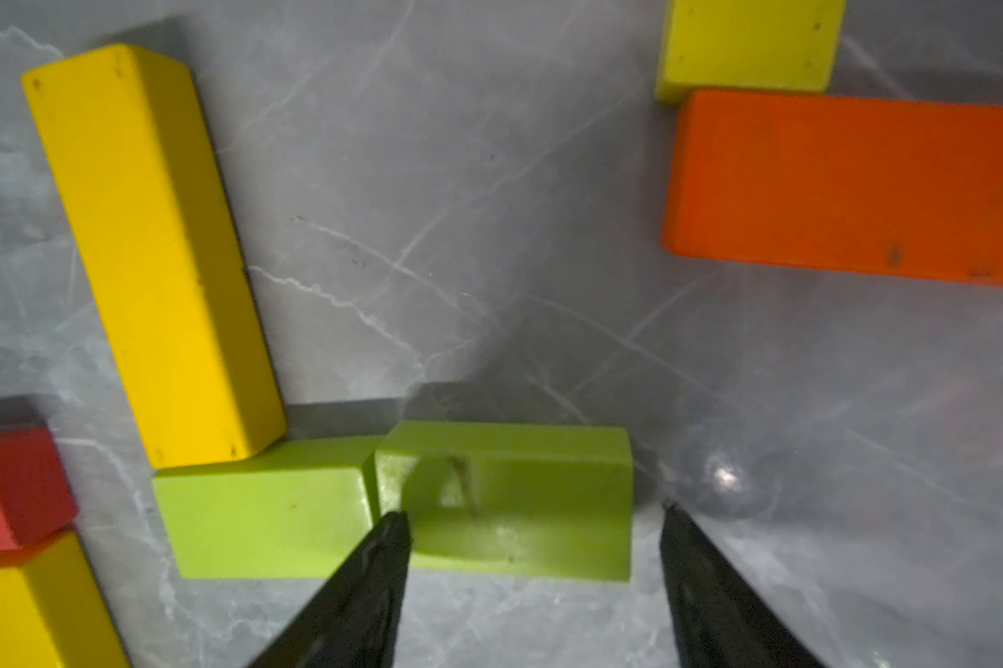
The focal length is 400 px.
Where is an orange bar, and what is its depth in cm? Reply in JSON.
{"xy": [863, 186], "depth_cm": 7.5}
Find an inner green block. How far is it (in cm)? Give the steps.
Pixel: (267, 509)
Edge pixels: (268, 449), (273, 578)
Size in the image = √((273 − 268)² + (578 − 449)²) = 129 px
Real size ≈ 3.2 cm
Depth = focal length × real size / size in the image = 400 × 3.2 / 129 = 9.9 cm
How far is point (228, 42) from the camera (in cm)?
9.7
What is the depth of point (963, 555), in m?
0.097
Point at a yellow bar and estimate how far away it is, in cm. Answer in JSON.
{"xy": [149, 255], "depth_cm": 9.3}
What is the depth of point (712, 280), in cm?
9.3
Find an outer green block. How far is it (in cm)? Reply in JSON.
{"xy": [508, 501], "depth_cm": 9.0}
